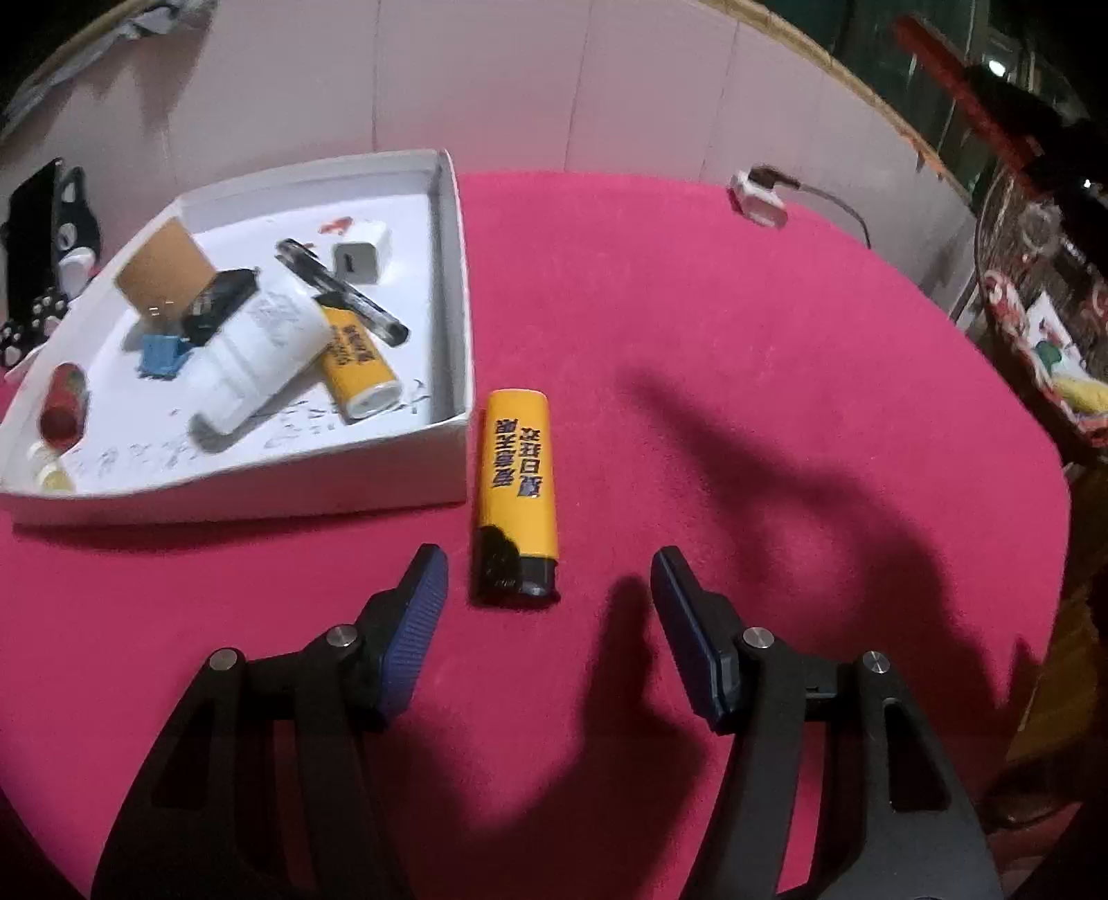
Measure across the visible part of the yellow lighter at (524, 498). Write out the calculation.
True span: about 2.5 cm
Opposite edges: (476, 497), (554, 500)
Span in pixels = sqrt((554 - 476)^2 + (500 - 497)^2) = 78 px
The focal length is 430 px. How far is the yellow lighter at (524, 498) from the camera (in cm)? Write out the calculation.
Depth = focal length * true span / span in pixels = 430 * 2.5 / 78 = 13.8 cm
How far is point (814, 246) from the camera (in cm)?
37.8
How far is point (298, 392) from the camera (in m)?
0.157
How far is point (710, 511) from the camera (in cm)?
15.1
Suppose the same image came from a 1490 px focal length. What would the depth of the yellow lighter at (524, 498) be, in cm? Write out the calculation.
Depth = focal length * true span / span in pixels = 1490 * 2.5 / 78 = 47.8 cm
